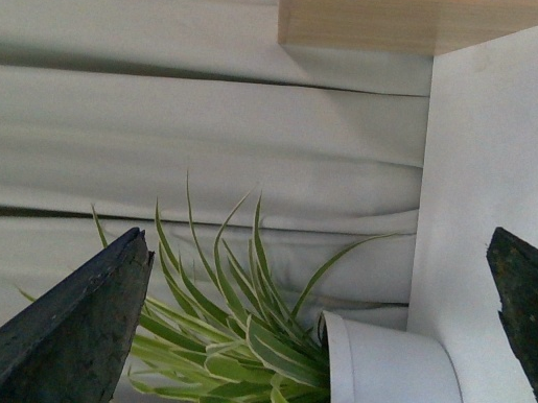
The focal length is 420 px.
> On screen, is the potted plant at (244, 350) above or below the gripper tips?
below
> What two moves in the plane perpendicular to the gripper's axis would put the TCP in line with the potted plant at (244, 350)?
left: 3.7 cm, down: 29.0 cm
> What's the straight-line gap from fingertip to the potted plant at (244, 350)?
34.0 cm
